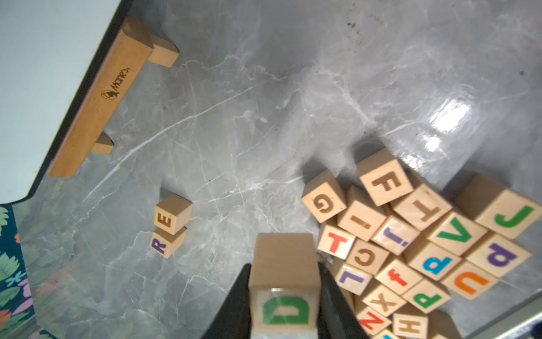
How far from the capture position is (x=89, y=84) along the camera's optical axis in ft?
0.538

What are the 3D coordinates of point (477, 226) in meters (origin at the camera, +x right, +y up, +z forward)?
(0.151, -0.044, 0.144)

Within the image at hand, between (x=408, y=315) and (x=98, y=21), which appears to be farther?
(x=408, y=315)

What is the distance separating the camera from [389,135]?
0.166m

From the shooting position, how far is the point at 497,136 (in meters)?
0.146

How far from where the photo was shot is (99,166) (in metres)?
0.276

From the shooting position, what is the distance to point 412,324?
7.44 inches

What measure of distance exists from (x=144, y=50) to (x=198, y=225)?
198 mm

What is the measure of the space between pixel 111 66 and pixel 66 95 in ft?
0.186

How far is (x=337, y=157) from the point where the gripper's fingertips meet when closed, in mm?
120

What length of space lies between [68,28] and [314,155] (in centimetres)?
20.5

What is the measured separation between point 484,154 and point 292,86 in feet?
0.545

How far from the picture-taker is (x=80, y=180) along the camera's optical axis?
298 mm

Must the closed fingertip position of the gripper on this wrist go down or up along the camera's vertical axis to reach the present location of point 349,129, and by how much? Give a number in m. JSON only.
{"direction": "up", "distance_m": 0.081}

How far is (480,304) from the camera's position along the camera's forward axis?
0.196 metres

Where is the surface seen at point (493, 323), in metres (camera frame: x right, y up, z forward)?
(0.227, -0.158, 0.201)

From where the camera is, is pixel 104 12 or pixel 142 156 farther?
pixel 142 156

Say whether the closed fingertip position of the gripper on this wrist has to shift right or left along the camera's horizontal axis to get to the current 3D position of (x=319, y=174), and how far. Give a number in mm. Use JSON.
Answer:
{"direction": "right", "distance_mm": 40}

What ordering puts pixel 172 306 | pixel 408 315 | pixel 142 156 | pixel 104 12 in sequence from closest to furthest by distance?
pixel 104 12 → pixel 408 315 → pixel 142 156 → pixel 172 306

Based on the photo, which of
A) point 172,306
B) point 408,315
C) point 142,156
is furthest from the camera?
point 172,306

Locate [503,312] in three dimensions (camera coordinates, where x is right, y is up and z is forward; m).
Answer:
(0.230, -0.142, 0.194)

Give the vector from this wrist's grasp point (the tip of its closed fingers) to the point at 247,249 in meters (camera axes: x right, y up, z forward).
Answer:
(-0.042, -0.054, 0.159)

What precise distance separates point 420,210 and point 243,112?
6.92 inches

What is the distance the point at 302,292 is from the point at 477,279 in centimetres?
18.3

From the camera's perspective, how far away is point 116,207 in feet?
0.973

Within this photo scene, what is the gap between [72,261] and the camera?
15.38 inches

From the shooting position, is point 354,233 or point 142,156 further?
point 142,156
